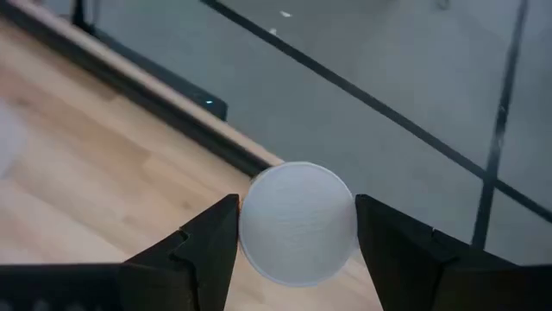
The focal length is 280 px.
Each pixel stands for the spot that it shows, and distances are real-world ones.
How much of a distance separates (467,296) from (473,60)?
1873 mm

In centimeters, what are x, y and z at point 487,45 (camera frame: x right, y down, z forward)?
(121.8, -63.8, 158.9)

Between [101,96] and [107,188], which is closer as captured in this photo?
[107,188]

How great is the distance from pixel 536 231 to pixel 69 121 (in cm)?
171.5

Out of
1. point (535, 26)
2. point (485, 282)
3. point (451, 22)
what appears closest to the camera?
point (485, 282)

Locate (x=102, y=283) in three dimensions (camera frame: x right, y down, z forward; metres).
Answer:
(-0.022, 0.016, 0.036)

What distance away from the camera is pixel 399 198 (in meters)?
1.04

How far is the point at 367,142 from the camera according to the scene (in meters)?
1.10

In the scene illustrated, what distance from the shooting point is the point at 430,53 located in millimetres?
1444

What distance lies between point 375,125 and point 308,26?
0.56 meters

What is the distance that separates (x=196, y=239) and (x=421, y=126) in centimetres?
137.8

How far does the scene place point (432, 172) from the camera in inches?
44.54

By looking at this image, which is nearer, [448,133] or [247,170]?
[247,170]

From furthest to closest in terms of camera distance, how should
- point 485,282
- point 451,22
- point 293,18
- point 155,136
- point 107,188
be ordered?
point 451,22 > point 293,18 > point 155,136 > point 107,188 > point 485,282

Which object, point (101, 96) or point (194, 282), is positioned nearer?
point (194, 282)

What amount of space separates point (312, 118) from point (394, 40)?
72.0 centimetres

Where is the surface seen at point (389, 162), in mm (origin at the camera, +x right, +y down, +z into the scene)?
(446, 23, 1093)

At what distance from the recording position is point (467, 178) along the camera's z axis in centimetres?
116.7

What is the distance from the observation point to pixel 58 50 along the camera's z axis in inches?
12.86

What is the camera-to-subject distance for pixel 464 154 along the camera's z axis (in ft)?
4.11

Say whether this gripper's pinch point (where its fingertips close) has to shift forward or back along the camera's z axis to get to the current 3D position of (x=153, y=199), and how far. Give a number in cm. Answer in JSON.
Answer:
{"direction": "forward", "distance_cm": 18.7}

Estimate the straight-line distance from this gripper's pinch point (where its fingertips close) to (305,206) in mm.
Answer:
3

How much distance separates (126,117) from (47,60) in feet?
0.38

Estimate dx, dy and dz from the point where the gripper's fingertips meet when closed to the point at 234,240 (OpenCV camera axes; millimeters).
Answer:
(-24, 9, -16)

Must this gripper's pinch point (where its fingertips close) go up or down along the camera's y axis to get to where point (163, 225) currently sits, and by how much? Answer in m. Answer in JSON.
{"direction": "down", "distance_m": 0.052}

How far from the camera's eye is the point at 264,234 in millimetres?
109

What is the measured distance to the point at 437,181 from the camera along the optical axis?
1.12m
